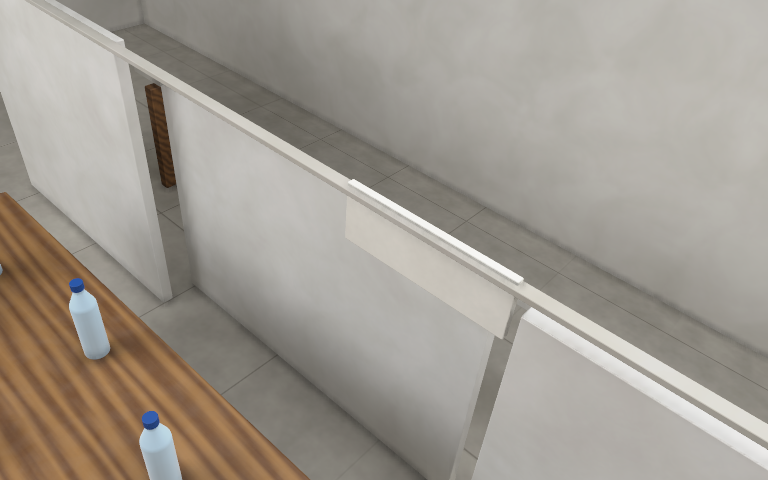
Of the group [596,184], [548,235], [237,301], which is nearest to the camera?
[237,301]

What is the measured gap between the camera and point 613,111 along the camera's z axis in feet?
9.618

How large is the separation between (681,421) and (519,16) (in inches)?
92.03

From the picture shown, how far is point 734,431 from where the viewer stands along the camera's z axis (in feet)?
3.809

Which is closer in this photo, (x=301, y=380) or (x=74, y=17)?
(x=74, y=17)

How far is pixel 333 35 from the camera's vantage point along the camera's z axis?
12.981 feet

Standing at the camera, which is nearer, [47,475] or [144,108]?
[47,475]

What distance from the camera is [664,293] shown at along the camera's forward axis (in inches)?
124.87

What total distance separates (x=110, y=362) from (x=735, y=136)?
250.1 centimetres

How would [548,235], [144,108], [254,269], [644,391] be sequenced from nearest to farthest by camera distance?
[644,391] → [254,269] → [548,235] → [144,108]

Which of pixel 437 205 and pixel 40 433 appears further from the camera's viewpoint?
pixel 437 205

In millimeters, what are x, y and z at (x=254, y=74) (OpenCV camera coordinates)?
(-965, -1233, 4700)

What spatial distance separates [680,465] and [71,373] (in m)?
1.481

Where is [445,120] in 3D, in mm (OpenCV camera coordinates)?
(355, -690, 3643)

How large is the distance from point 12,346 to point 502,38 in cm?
251.4

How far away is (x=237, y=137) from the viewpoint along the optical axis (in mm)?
2187

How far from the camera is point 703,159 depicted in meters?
2.750

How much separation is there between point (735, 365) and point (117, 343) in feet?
8.654

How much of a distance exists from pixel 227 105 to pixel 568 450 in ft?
11.992

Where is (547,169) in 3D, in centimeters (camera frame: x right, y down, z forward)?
(86.0, -37.1, 331.8)

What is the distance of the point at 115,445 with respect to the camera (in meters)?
1.526

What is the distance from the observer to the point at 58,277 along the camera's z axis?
1.949 metres

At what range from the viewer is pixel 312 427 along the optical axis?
2.480 m
